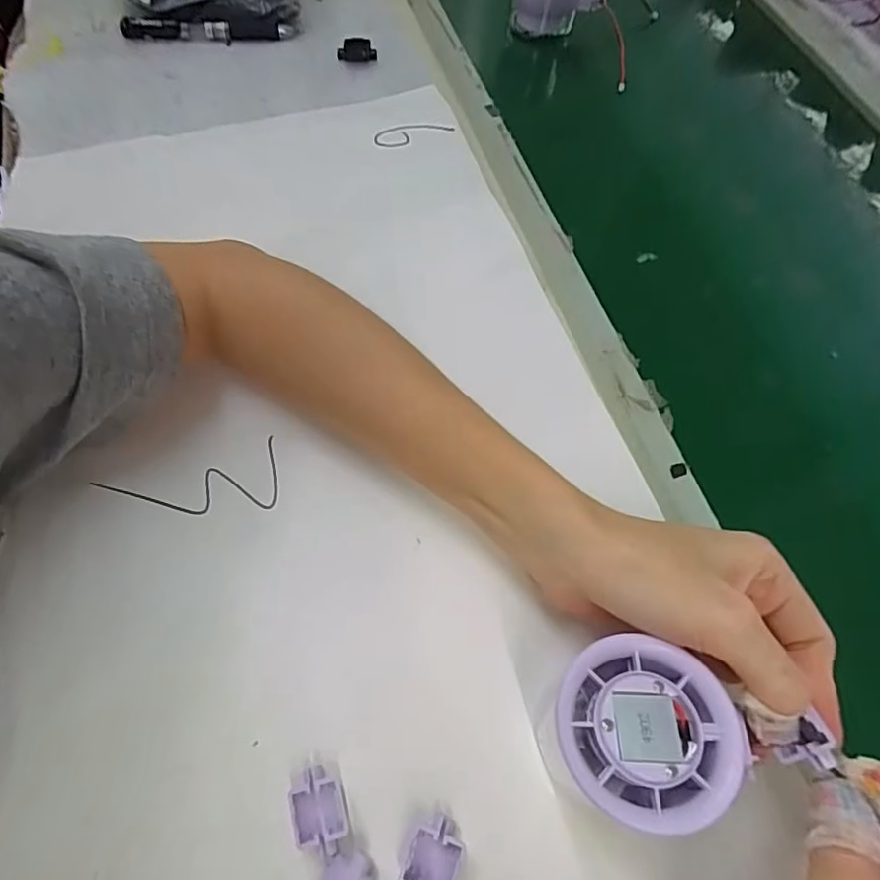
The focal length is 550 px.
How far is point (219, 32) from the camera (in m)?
0.434
